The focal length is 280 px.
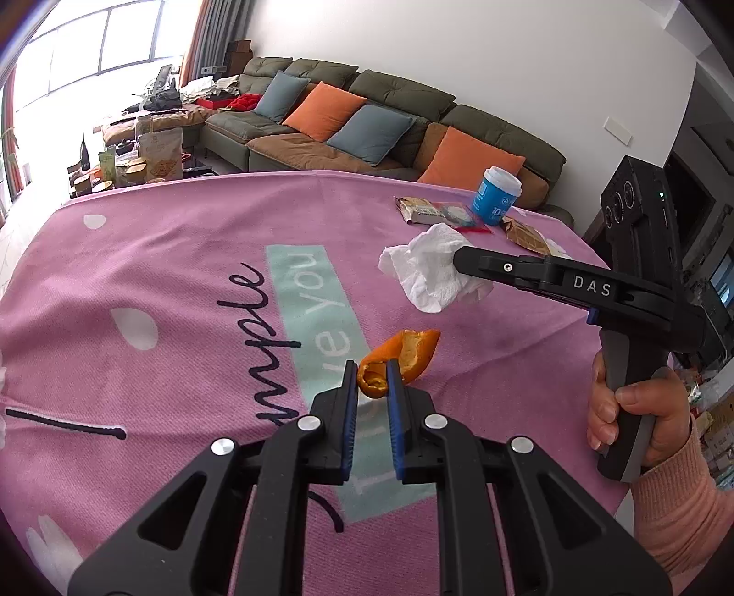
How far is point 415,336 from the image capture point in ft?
0.437

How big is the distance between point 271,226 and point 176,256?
0.078 metres

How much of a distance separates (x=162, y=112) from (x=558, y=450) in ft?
8.290

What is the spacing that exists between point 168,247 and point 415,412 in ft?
0.601

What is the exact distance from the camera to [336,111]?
1.305m

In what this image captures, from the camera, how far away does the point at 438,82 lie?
4.091 feet

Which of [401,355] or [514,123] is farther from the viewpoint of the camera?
[514,123]

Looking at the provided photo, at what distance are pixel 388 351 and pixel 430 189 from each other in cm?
27.5

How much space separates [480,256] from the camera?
0.151 metres

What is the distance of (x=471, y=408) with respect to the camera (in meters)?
0.141

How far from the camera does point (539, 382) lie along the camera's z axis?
0.548ft

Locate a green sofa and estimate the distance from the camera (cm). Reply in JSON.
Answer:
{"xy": [404, 106], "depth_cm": 124.4}

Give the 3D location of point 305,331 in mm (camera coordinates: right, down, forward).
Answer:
(-35, 20, 147)

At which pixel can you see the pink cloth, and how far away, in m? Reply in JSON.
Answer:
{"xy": [184, 275], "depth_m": 0.145}

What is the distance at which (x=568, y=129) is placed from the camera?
0.987 meters

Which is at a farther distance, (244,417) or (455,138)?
(455,138)

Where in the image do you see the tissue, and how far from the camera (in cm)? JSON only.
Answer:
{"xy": [431, 275], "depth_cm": 16.0}

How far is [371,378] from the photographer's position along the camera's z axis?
0.372 feet

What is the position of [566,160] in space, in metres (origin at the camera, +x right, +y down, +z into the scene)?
(1.020, -0.699, 1.077)

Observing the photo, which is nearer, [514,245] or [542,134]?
[514,245]
